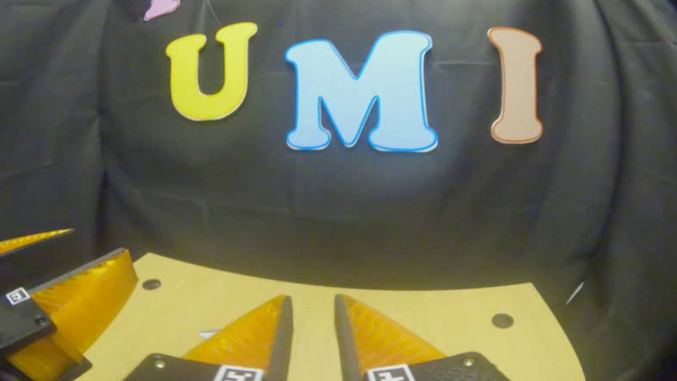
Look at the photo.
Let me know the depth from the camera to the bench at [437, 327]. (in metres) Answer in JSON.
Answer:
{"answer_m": 0.487}
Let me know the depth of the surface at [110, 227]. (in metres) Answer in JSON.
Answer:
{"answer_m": 0.878}
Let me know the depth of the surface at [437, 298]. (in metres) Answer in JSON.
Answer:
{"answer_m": 0.583}
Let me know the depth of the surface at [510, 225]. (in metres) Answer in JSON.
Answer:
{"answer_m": 0.610}
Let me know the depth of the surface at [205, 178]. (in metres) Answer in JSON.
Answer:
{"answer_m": 0.716}
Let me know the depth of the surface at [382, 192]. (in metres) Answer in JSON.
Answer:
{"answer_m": 0.624}
